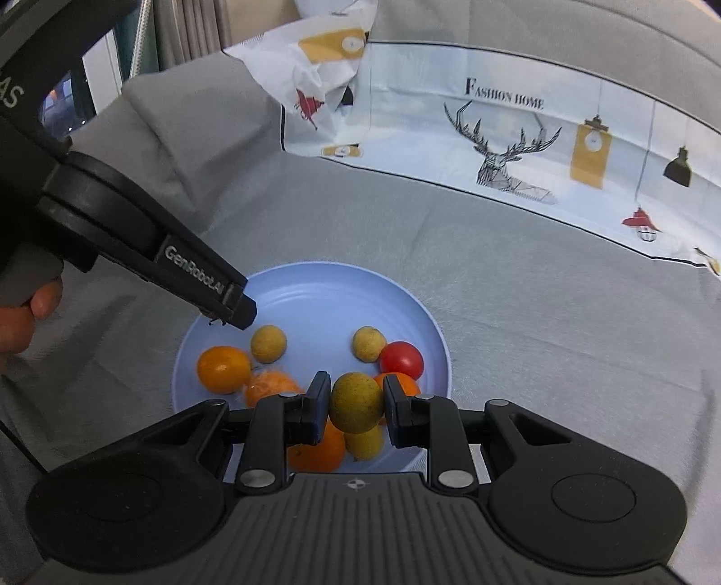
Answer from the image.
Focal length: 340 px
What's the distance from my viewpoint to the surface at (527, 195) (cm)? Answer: Approx. 40.7 centimetres.
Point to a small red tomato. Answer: (402, 360)
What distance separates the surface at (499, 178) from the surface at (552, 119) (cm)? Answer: Approx. 14.3 centimetres.
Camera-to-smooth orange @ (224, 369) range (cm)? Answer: Approx. 21.4 centimetres.
